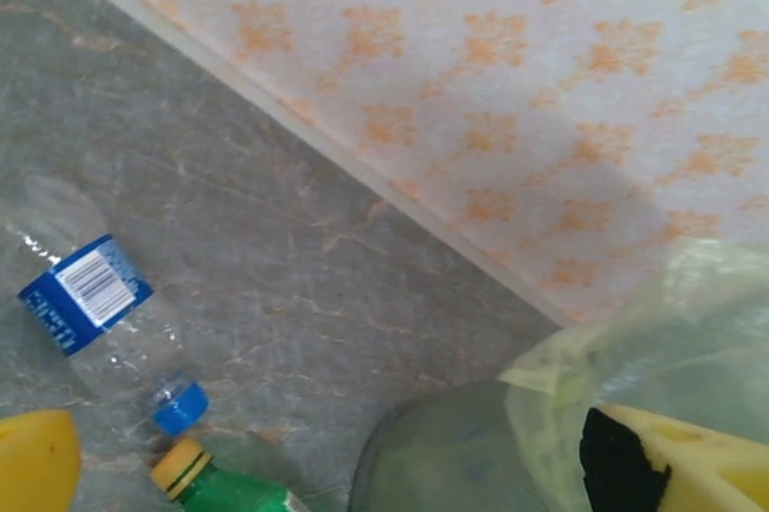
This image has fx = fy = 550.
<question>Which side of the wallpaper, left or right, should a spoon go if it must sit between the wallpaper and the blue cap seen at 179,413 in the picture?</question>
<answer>left</answer>
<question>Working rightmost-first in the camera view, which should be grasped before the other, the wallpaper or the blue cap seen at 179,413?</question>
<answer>the wallpaper</answer>
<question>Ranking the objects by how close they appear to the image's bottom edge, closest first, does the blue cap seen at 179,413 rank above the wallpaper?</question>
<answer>yes</answer>
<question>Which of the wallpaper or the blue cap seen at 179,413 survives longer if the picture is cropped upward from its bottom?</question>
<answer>the wallpaper</answer>
